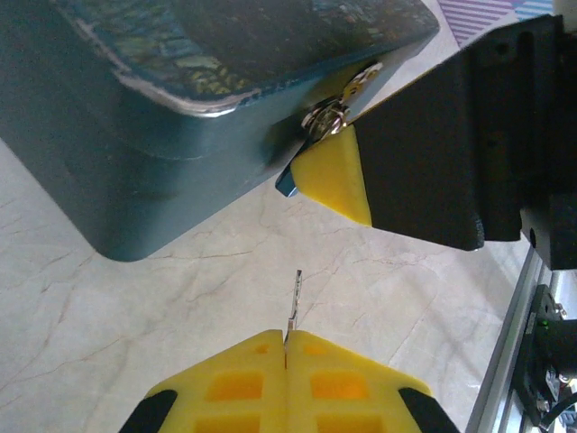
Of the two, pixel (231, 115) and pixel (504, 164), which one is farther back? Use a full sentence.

Comparing pixel (231, 115) with pixel (504, 164), the object at greater depth is pixel (504, 164).

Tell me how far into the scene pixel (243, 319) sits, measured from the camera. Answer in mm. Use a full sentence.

Pixel (243, 319) is at a depth of 175 millimeters.

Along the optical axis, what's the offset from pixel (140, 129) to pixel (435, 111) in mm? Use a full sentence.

Pixel (435, 111) sits deeper in the scene than pixel (140, 129), by 31 millimeters.

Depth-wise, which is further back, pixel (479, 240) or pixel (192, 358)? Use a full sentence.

Comparing pixel (479, 240) with pixel (192, 358), the object at greater depth is pixel (192, 358).

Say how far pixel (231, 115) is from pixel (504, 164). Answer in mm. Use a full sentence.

From pixel (231, 115) to pixel (504, 164) it is 81 millimeters.

